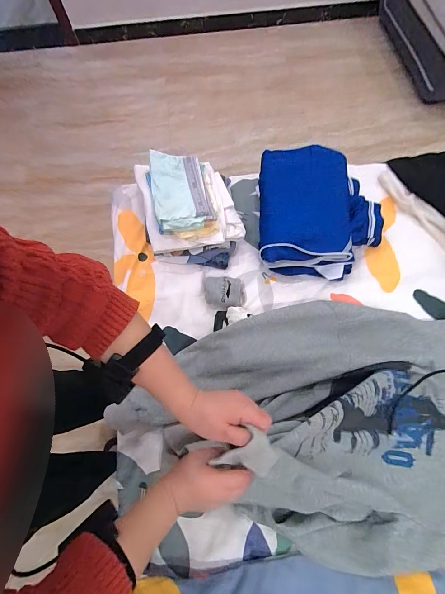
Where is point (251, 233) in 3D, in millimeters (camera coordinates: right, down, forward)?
(81, -178, 828)

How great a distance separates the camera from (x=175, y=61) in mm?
2169

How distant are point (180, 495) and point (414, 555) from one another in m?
0.440

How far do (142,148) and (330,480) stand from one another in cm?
181.2

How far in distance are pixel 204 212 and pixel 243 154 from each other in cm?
124.4

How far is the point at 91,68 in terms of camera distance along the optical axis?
2180 mm

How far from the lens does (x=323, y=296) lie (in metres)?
0.727

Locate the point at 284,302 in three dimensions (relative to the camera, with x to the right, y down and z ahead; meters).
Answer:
(0.151, 0.013, 0.722)

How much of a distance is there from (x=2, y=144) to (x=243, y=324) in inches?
78.30

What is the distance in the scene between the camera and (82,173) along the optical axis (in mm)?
1666

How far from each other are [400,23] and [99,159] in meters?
2.144

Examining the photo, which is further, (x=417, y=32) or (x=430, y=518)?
(x=417, y=32)

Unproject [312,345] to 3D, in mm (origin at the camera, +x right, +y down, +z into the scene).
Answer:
(204, 109, 672)

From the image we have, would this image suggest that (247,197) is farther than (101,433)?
No

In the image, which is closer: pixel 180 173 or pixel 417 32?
pixel 180 173

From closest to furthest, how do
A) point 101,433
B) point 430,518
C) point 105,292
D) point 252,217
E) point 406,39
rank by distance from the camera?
point 105,292 → point 430,518 → point 252,217 → point 101,433 → point 406,39

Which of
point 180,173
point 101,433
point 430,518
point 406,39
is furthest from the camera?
point 406,39

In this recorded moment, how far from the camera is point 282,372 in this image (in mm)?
640

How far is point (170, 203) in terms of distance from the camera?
68.0cm

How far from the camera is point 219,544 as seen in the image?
1.875ft

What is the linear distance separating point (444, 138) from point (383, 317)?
1687 mm

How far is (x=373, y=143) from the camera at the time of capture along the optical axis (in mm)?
1749

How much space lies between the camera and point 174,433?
0.593m
